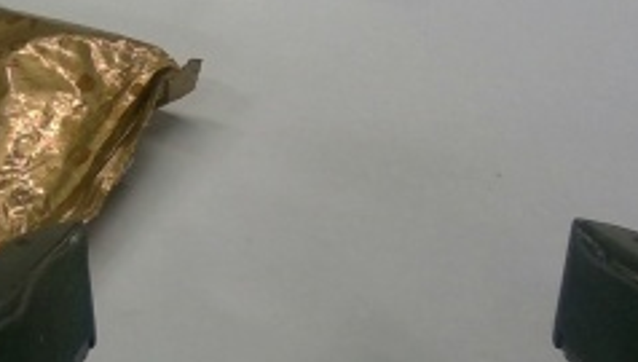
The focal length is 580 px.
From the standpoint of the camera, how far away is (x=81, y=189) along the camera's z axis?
0.536ft

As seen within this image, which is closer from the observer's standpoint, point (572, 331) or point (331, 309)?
point (572, 331)

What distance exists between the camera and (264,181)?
182 millimetres

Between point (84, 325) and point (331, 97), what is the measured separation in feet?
0.430

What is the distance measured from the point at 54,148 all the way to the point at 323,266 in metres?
0.085

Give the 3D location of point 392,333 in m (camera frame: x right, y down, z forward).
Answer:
(0.019, 0.039, 0.149)

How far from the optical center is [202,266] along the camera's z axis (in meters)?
0.164

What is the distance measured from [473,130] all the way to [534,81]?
29mm

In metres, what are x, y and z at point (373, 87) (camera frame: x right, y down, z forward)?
(0.018, -0.032, 0.203)

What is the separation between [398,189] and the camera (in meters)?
0.176

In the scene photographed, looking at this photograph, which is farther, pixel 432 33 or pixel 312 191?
pixel 432 33

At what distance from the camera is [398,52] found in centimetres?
21.2

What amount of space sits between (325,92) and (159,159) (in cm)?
6.1

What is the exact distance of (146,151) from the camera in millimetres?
192

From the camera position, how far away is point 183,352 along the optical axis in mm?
149

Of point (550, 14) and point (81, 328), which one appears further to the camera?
point (550, 14)

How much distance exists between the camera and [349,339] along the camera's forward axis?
149mm

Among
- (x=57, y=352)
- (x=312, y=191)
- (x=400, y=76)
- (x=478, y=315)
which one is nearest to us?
(x=57, y=352)

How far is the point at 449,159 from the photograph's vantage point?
0.182 m

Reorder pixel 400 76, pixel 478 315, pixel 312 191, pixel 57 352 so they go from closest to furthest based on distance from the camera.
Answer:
pixel 57 352 < pixel 478 315 < pixel 312 191 < pixel 400 76

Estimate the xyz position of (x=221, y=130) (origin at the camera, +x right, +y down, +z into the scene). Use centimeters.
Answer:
(-3.3, -1.7, 19.6)

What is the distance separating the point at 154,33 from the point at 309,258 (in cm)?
12.3

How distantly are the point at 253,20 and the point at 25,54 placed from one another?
3.45 inches
